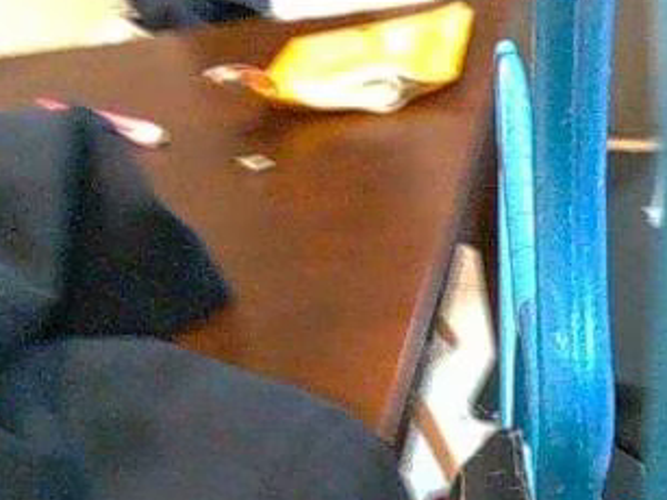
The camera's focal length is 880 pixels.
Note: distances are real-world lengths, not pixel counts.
<question>Tell me how far it is between the spot at pixel (222, 459) and the spot at pixel (407, 388).</question>
<answer>My estimate is 8.6 cm.</answer>
<question>The spot at pixel (40, 455): more than 11 cm from the lens or not? Return a boolean.</question>
<answer>true</answer>
<question>Find the distance between the spot at pixel (407, 388) and the camera.</question>
<answer>I'd estimate 29.4 cm.</answer>
